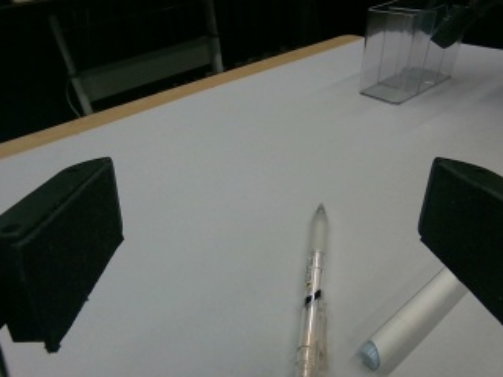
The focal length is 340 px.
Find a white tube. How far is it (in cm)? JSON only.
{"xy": [411, 319], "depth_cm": 18.8}
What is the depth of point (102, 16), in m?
1.83
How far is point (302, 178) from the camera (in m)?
0.32
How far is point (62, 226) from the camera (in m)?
0.07
